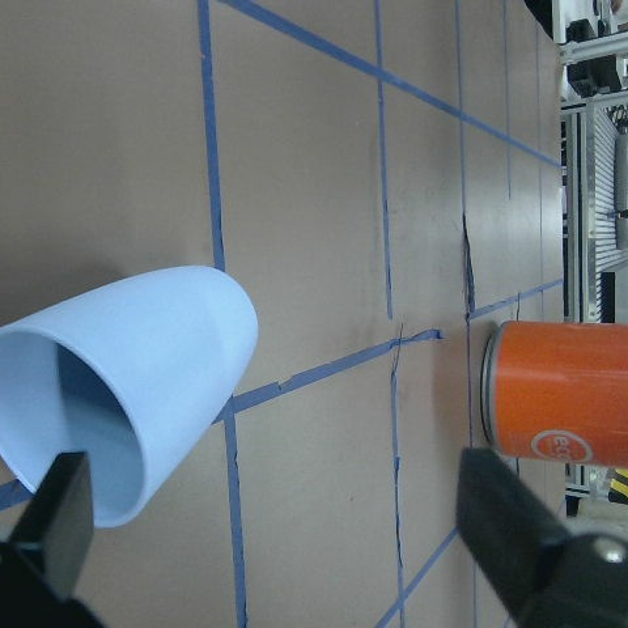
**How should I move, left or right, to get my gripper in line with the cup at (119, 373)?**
Left.

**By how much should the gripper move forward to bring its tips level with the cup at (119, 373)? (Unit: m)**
About 0.033m.

